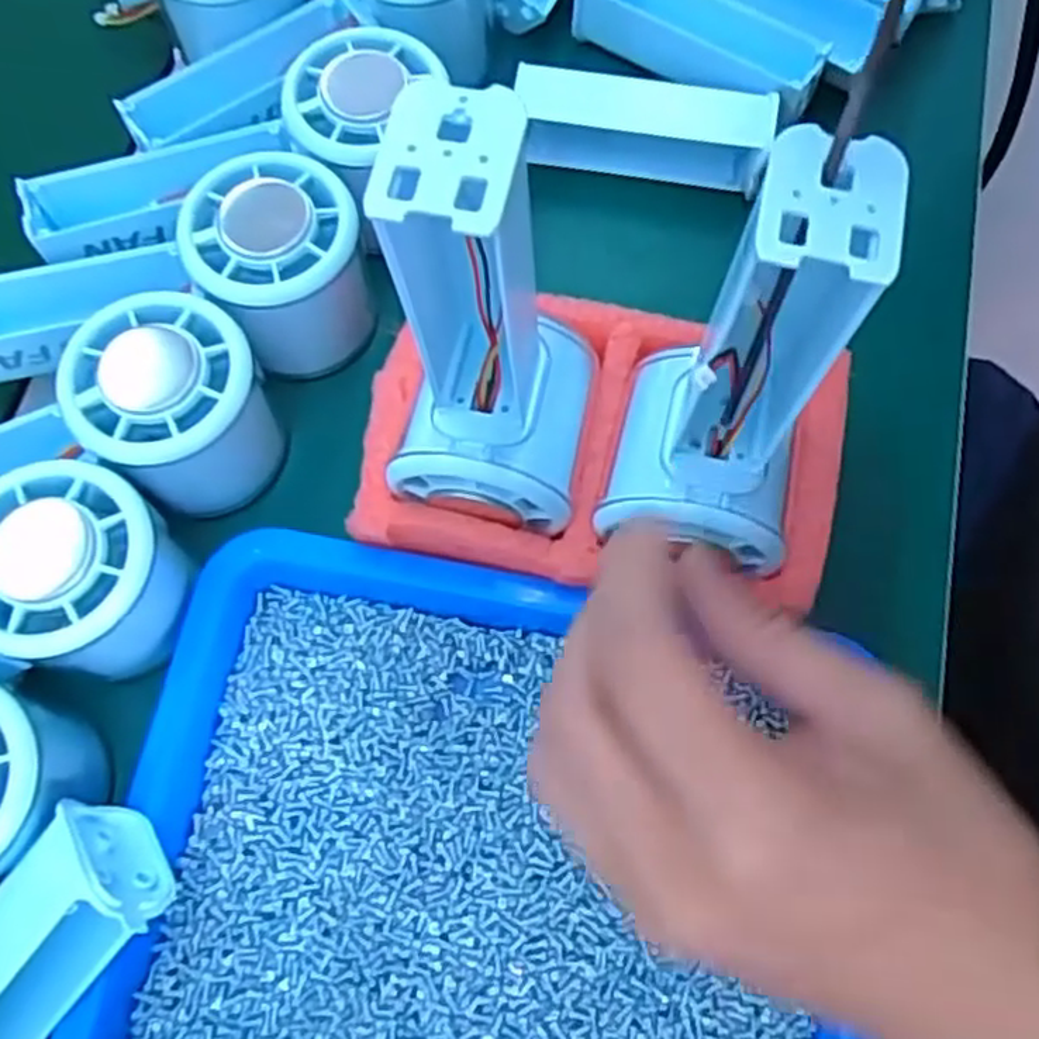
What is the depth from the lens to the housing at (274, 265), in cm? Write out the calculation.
Edge pixels: (274, 151), (274, 375)
Physical size across the view: about 7.7 cm
Size in the image = 375 - 151 = 224 px
Focal length: about 900 px
Depth = focal length * physical size / size in the image = 900 * 7.7 / 224 = 30.9 cm
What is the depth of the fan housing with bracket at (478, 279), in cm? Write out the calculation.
Edge pixels: (487, 87), (524, 525)
Physical size across the view: about 10.9 cm
Size in the image = sqrt((524 - 487)^2 + (525 - 87)^2) = 440 px
Depth = focal length * physical size / size in the image = 900 * 10.9 / 440 = 22.3 cm
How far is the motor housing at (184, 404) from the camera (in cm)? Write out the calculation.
Edge pixels: (57, 404), (270, 404)
Physical size across the view: about 6.9 cm
Size in the image = 270 - 57 = 213 px
Depth = focal length * physical size / size in the image = 900 * 6.9 / 213 = 29.2 cm
